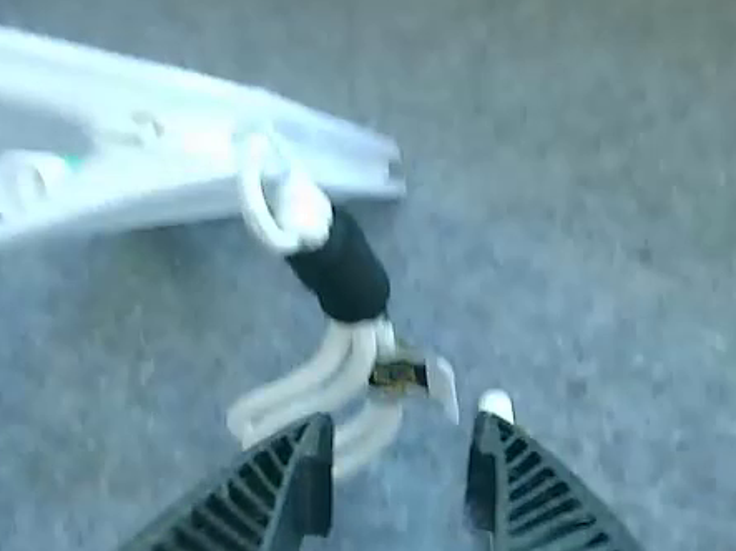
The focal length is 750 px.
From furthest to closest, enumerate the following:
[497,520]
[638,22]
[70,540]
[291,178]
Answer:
[638,22] → [70,540] → [291,178] → [497,520]

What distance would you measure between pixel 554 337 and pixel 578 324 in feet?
0.03

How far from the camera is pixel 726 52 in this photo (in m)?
0.35

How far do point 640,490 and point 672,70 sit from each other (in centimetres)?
21.3

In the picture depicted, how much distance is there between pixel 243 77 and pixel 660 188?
227mm

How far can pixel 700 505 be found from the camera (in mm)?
212

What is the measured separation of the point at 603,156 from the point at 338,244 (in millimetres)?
197

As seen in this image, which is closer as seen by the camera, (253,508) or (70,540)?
(253,508)

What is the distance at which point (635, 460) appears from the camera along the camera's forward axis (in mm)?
224

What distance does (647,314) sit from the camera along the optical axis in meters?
0.26

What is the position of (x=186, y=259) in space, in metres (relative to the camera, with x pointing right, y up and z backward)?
(-0.077, 0.007, -0.320)

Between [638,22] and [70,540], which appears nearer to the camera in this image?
[70,540]

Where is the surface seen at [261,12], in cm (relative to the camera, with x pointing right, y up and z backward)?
(-6.3, 15.7, -45.4)

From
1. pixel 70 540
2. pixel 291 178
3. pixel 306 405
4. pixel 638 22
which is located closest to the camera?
pixel 291 178

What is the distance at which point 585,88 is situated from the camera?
13.76 inches

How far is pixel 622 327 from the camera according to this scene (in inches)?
10.11

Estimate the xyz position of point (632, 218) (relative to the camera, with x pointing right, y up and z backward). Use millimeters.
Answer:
(103, 22, -290)

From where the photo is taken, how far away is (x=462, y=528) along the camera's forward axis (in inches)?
8.71

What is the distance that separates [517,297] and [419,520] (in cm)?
9.1

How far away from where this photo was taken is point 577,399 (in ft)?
0.79

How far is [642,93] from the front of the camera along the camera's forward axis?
1.113 feet

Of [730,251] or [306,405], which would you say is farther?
[730,251]
